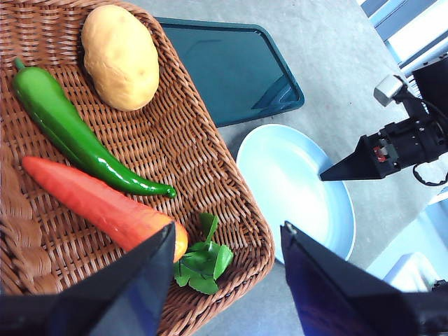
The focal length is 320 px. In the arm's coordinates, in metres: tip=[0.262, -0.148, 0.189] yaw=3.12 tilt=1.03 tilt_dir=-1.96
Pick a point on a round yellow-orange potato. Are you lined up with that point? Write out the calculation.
Round yellow-orange potato: at (120, 56)
Spot straight below the gripper: (115, 310)
Offset right in the image ≈ -0.050 m
Offset up in the image ≈ 0.191 m
Image right, in the arm's axes = (cos(yaw), sin(yaw)) = (cos(3.12), sin(3.12)) = (-1.000, 0.022)
Image up, in the arm's axes = (-sin(yaw), cos(yaw)) = (-0.022, -1.000)
Move = offset right × image right + offset up × image up = -0.050 × (-1.000, 0.022) + 0.191 × (-0.022, -1.000) = (0.046, -0.192) m
Goal = tip + move = (0.262, -0.148) + (0.046, -0.192) = (0.308, -0.340) m
Length of the move = √(0.046² + (-0.192)²) = 0.197 m
Lined up (within 0.02 m)? 0.197 ≥ 0.02, so no
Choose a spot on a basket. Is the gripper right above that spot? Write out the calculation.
Basket: at (169, 140)
Spot straight below the gripper: (115, 310)
Offset right in the image ≈ 0.019 m
Offset up in the image ≈ 0.163 m
Image right, in the arm's axes = (cos(yaw), sin(yaw)) = (cos(3.12), sin(3.12)) = (-1.000, 0.022)
Image up, in the arm's axes = (-sin(yaw), cos(yaw)) = (-0.022, -1.000)
Move = offset right × image right + offset up × image up = 0.019 × (-1.000, 0.022) + 0.163 × (-0.022, -1.000) = (-0.023, -0.163) m
Goal = tip + move = (0.262, -0.148) + (-0.023, -0.163) = (0.239, -0.311) m
Length of the move = √((-0.023)² + (-0.163)²) = 0.165 m
Lined up (within 0.02 m)? 0.165 ≥ 0.02, so no
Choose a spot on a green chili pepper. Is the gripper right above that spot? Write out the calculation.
Green chili pepper: at (43, 97)
Spot straight below the gripper: (115, 310)
Offset right in the image ≈ -0.095 m
Offset up in the image ≈ 0.146 m
Image right, in the arm's axes = (cos(yaw), sin(yaw)) = (cos(3.12), sin(3.12)) = (-1.000, 0.022)
Image up, in the arm's axes = (-sin(yaw), cos(yaw)) = (-0.022, -1.000)
Move = offset right × image right + offset up × image up = -0.095 × (-1.000, 0.022) + 0.146 × (-0.022, -1.000) = (0.092, -0.148) m
Goal = tip + move = (0.262, -0.148) + (0.092, -0.148) = (0.354, -0.296) m
Length of the move = √(0.092² + (-0.148)²) = 0.174 m
Lined up (within 0.02 m)? 0.174 ≥ 0.02, so no
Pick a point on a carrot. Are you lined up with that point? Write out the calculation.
Carrot: at (129, 222)
Spot straight below the gripper: (115, 310)
Offset right in the image ≈ -0.010 m, ignoring height (the point only appears right of the landing spot because of the viewpoint)
Offset up in the image ≈ 0.057 m
Image right, in the arm's axes = (cos(yaw), sin(yaw)) = (cos(3.12), sin(3.12)) = (-1.000, 0.022)
Image up, in the arm's axes = (-sin(yaw), cos(yaw)) = (-0.022, -1.000)
Move = offset right × image right + offset up × image up = -0.010 × (-1.000, 0.022) + 0.057 × (-0.022, -1.000) = (0.009, -0.057) m
Goal = tip + move = (0.262, -0.148) + (0.009, -0.057) = (0.271, -0.205) m
Length of the move = √(0.009² + (-0.057)²) = 0.058 m
Lined up (within 0.02 m)? 0.058 ≥ 0.02, so no
